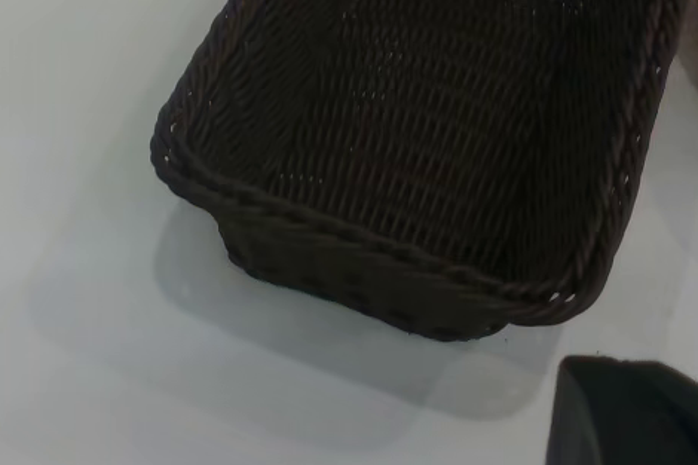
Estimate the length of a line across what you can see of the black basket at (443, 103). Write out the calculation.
Physical size ≈ 20.5 cm
Edges: (219, 12), (652, 129)
Size in pixels = √((652 − 219)² + (129 − 12)²) = 449 px
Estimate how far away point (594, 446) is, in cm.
10.4
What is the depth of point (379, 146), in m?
0.50
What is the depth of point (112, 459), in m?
0.42
